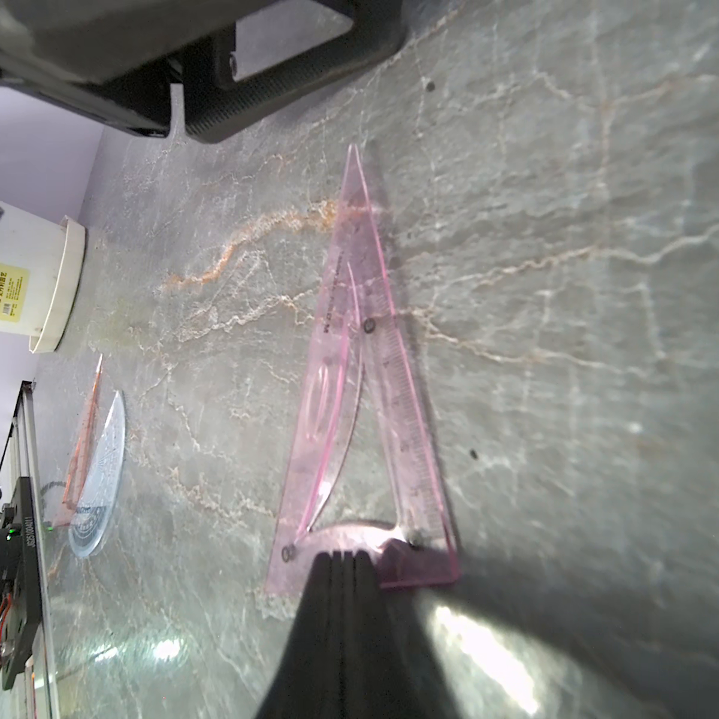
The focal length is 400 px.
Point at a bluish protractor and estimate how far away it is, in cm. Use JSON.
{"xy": [104, 473], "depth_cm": 26.3}
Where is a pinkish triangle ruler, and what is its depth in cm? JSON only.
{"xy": [375, 386], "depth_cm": 11.2}
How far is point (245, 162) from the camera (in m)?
0.199
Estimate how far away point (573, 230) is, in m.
0.083
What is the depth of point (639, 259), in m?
0.074
